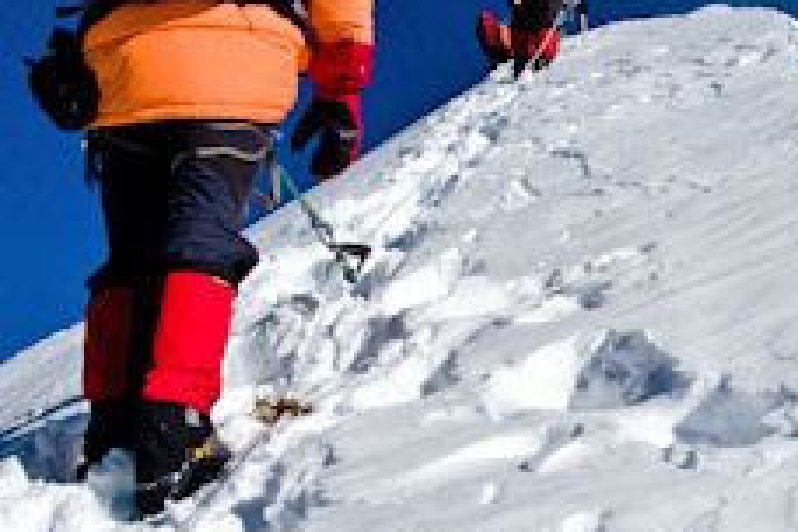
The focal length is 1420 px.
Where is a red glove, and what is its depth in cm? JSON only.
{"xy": [334, 106], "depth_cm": 354.1}
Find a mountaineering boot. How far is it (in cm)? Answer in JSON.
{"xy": [173, 453], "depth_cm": 299.5}
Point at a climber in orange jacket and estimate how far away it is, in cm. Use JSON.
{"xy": [215, 134], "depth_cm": 316.9}
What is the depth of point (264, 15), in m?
3.197
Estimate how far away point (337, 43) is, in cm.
338.9
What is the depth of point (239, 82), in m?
3.164
